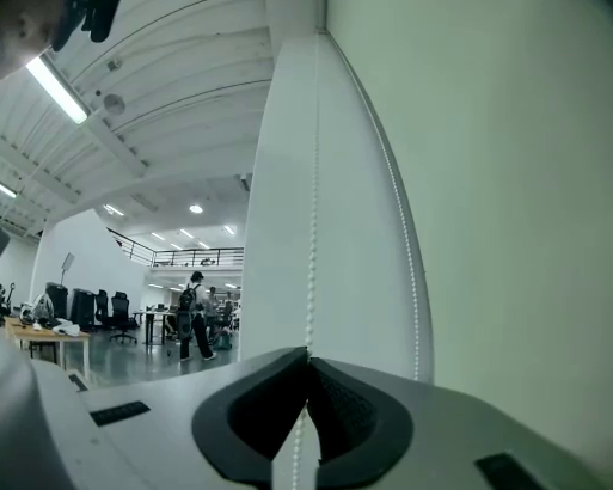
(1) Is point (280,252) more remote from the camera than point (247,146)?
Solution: no
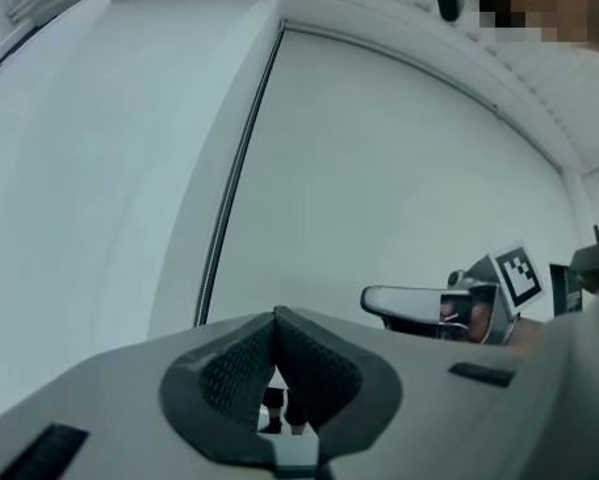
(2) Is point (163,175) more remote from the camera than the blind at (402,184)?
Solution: no
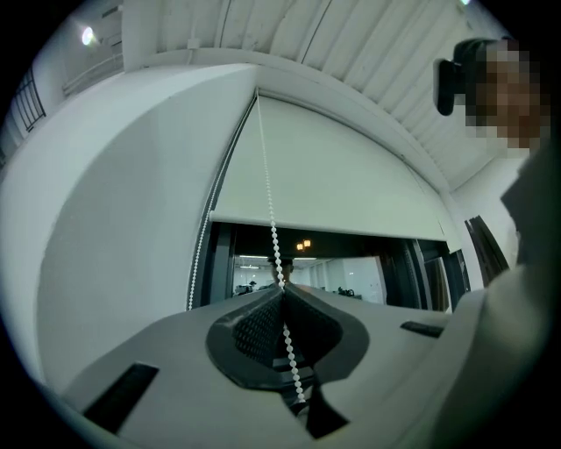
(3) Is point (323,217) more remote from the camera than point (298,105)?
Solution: no
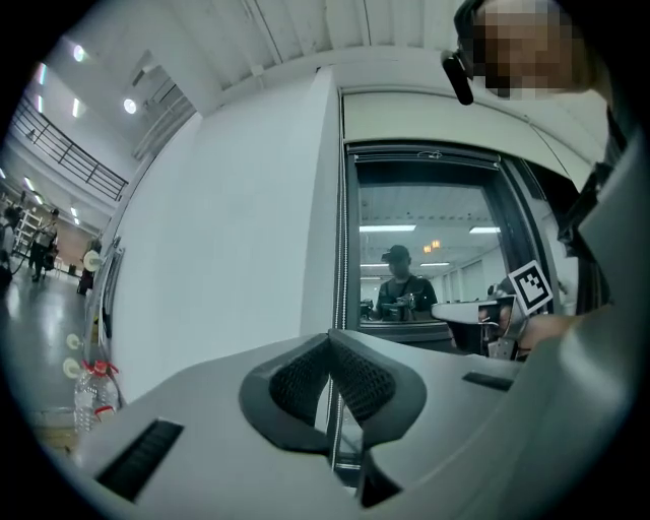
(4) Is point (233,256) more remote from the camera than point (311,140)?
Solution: no
